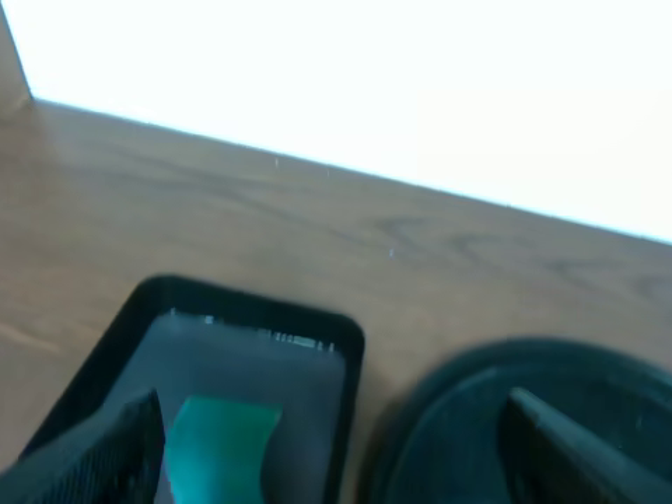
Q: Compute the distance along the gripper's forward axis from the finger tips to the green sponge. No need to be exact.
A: Something like 14 centimeters.
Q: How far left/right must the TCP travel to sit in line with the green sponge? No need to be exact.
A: Probably 7 centimeters to the left.
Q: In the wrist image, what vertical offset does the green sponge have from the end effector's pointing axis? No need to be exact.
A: About 16 centimeters down.
